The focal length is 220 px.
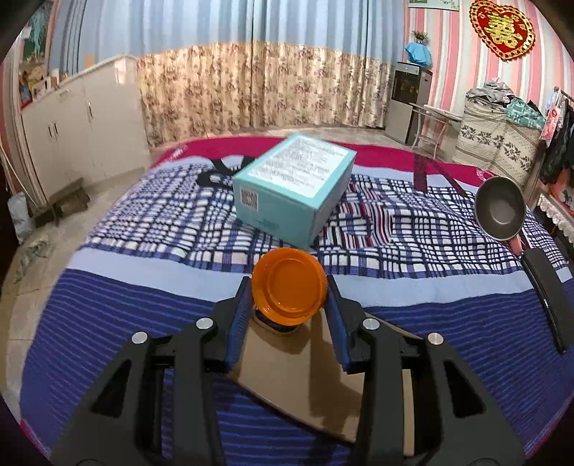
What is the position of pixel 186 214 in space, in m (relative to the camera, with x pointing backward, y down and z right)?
(-0.192, -0.012, -0.094)

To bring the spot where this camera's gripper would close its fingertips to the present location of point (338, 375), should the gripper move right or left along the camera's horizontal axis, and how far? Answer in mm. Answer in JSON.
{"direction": "right", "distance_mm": 29}

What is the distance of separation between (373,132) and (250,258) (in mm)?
2876

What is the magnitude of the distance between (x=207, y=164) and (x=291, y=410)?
10.53 inches

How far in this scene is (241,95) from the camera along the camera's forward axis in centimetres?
181.7

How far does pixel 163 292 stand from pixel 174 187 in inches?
5.37

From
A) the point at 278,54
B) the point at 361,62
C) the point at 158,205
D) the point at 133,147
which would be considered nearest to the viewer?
the point at 158,205

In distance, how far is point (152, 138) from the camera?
5.558 ft

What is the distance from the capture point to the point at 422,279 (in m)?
0.155

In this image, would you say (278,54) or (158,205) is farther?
(278,54)

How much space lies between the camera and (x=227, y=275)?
0.148m

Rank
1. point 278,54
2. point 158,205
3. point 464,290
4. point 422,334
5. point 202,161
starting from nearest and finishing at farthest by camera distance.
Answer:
point 422,334 < point 464,290 < point 158,205 < point 202,161 < point 278,54

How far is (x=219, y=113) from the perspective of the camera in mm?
1855

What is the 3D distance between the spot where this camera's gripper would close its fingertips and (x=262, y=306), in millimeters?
29

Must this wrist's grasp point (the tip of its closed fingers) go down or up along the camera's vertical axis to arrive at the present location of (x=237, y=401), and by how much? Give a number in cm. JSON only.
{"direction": "down", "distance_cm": 5.6}

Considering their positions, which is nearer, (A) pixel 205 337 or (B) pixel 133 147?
(A) pixel 205 337

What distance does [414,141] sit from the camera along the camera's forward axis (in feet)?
7.116

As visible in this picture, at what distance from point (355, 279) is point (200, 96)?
7.009 feet

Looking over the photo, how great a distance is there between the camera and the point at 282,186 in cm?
15.6

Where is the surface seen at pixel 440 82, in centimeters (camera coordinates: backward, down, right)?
(-170.8, -170.8, 180.7)

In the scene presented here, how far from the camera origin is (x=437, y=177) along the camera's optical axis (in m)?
0.264

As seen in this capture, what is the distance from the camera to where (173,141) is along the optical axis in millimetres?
1826

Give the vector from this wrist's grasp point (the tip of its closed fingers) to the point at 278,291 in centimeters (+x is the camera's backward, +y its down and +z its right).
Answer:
(2.3, -0.3, -0.4)

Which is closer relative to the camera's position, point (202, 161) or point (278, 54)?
point (202, 161)

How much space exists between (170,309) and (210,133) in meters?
2.178

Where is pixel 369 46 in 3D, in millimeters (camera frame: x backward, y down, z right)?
(-1783, -2099, 952)

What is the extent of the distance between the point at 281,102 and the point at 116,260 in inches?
90.93
